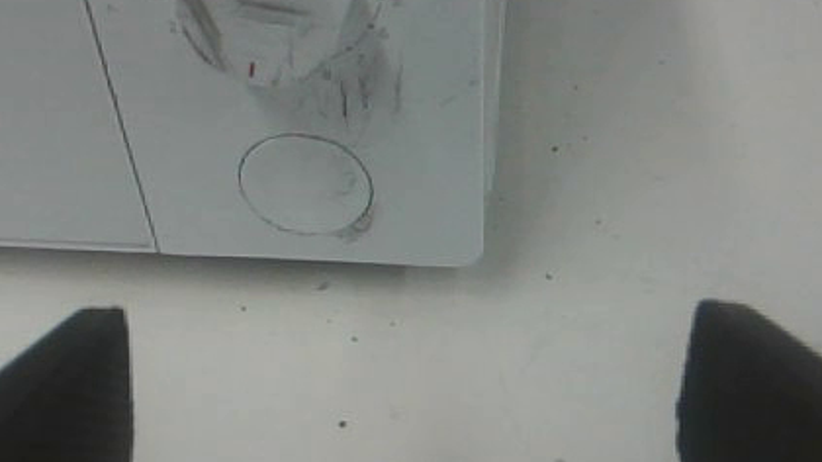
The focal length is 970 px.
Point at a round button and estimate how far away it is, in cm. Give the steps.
Position in the image: (302, 184)
Edges: (238, 181), (369, 187)
Span in the image = √((369 − 238)² + (187 − 181)²) = 131 px
Real span ≈ 3.5 cm
Depth = focal length × real span / span in the image = 970 × 3.5 / 131 = 25.9 cm
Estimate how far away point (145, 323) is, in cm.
28.5
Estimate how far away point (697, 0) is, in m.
0.413
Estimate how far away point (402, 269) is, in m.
0.296
